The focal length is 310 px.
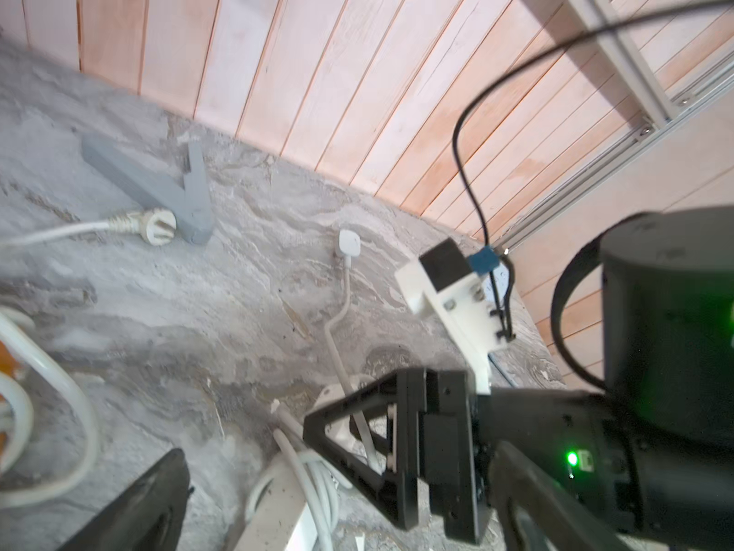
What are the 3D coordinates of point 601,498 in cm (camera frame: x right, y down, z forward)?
(8.6, 7.7, 12.1)

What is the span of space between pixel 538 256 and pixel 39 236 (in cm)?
86.6

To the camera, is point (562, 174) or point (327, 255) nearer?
point (327, 255)

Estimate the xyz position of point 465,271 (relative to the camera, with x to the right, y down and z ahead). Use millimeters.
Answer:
(55, -2, 182)

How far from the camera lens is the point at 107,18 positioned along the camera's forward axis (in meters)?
0.325

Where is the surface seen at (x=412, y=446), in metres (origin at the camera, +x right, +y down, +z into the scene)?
(0.020, 0.072, 0.139)

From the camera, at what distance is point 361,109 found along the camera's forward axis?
0.503 meters

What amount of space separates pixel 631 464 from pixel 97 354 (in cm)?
31.0

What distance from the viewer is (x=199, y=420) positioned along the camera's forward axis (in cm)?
23.0

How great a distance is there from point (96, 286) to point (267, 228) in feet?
0.614

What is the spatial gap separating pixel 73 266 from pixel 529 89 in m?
0.674

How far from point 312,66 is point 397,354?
0.389 meters

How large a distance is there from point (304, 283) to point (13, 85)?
0.349 m

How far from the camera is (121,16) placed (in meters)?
0.328

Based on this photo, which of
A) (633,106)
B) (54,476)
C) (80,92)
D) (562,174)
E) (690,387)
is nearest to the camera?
(690,387)

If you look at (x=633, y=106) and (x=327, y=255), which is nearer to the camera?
(x=327, y=255)

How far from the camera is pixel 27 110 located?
0.911ft

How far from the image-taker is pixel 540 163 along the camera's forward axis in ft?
2.273

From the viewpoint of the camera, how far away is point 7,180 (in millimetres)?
234

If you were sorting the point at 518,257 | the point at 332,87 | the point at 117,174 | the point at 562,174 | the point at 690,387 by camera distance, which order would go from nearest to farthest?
the point at 690,387
the point at 117,174
the point at 332,87
the point at 562,174
the point at 518,257

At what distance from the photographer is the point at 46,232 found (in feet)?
0.757

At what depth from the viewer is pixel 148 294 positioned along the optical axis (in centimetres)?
25.4

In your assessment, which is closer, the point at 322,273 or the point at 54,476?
the point at 54,476
